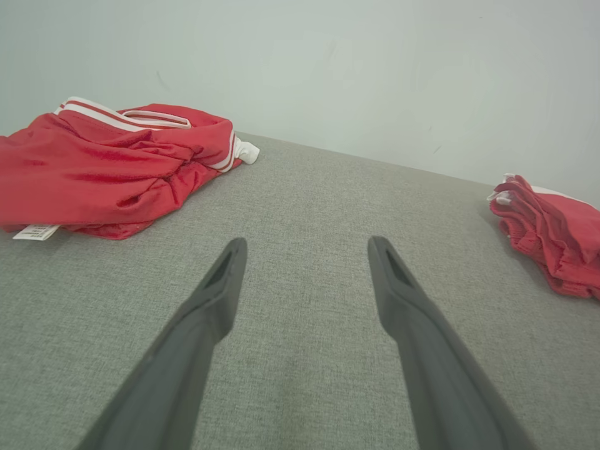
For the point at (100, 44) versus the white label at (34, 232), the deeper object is the point at (100, 44).
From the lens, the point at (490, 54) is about 555 millimetres away.
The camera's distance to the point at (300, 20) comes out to 549 millimetres.
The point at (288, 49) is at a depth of 572 millimetres.
